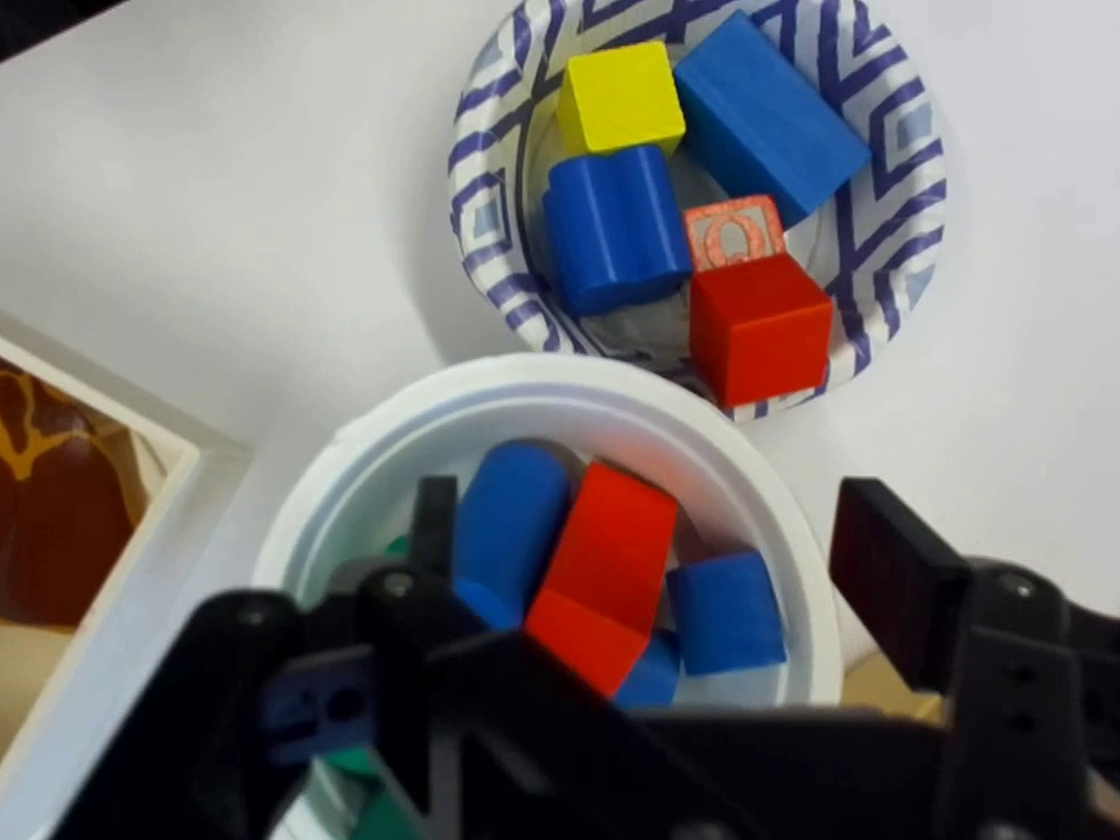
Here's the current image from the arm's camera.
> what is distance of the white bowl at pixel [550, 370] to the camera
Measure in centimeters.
22.0
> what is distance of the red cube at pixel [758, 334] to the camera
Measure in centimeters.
23.0
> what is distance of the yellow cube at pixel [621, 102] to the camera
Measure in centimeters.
25.3
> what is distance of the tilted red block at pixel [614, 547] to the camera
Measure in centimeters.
21.6
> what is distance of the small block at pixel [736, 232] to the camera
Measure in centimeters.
25.9
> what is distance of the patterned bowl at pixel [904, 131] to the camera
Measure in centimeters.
26.3
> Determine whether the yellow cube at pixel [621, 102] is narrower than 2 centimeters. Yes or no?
no
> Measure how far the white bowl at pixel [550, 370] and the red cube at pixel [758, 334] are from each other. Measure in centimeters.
5.9
